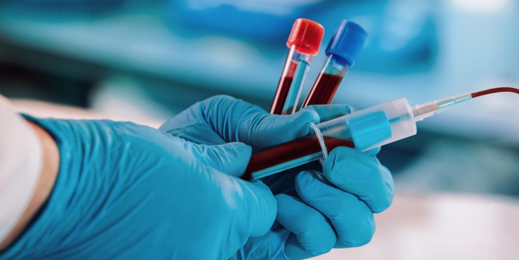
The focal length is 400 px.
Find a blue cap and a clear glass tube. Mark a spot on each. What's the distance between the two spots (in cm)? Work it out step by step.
Blue cap: pixel (347, 41), depth ≈ 18.6 cm
Clear glass tube: pixel (290, 82), depth ≈ 20.2 cm
Offset across the image ≈ 3.0 cm
Depth offset = 20.2 - 18.6 = 1.6 cm
Distance = √(offset across the image² + depth offset²) = √(3.0² + 1.6²) = 3.4 cm
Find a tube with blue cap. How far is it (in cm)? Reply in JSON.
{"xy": [337, 62], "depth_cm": 19.4}
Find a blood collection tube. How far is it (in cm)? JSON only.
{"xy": [296, 64], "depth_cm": 20.3}
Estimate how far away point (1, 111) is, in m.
0.118
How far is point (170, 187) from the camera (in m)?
0.152
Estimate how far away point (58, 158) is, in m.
0.136
